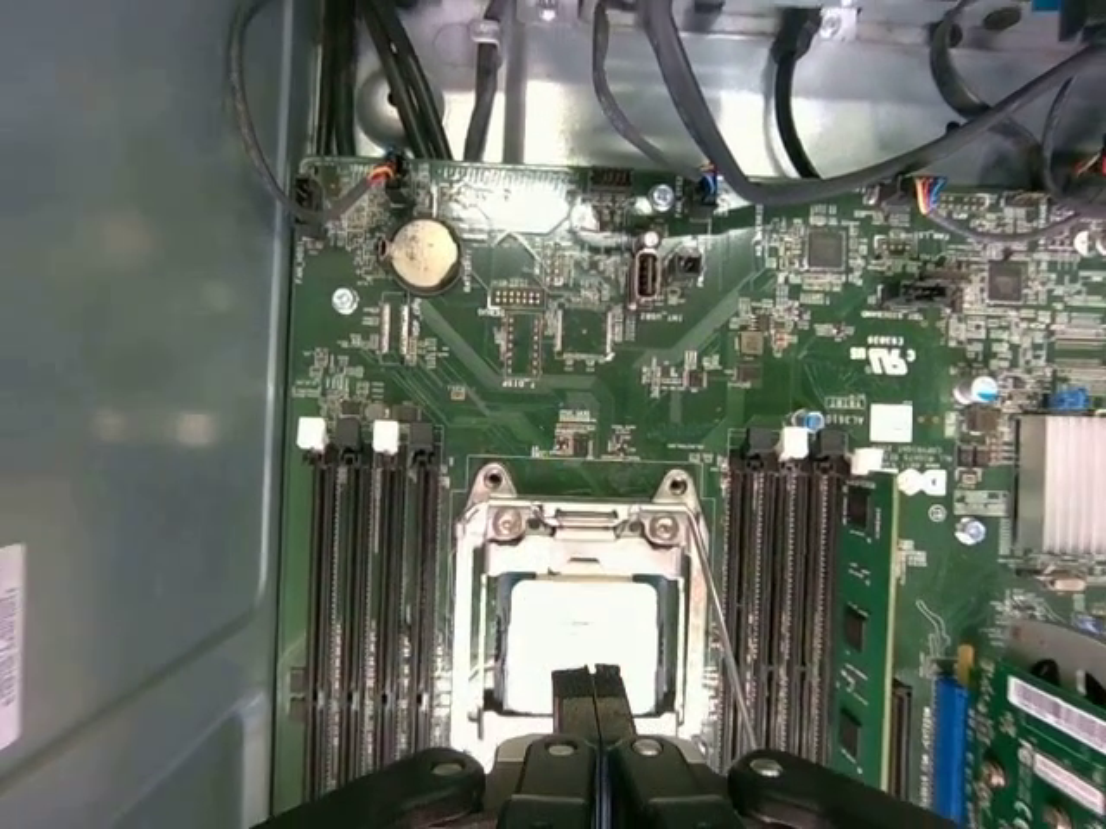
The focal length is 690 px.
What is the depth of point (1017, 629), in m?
0.186
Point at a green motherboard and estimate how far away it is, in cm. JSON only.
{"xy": [628, 346], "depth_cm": 20.8}
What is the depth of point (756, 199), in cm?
19.6
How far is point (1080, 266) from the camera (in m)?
0.214
